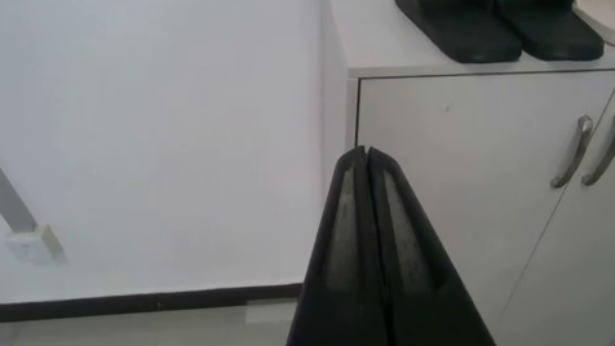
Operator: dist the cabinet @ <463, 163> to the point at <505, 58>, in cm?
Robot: 12.5 centimetres.
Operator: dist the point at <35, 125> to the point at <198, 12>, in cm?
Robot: 36.1 centimetres.
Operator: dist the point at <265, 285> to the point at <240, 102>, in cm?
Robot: 53.0 centimetres.
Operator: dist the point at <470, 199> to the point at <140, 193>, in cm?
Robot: 64.3 centimetres.
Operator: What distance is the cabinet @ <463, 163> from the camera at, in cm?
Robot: 45.6 centimetres.
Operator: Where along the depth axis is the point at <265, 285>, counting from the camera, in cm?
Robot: 107.5 centimetres.
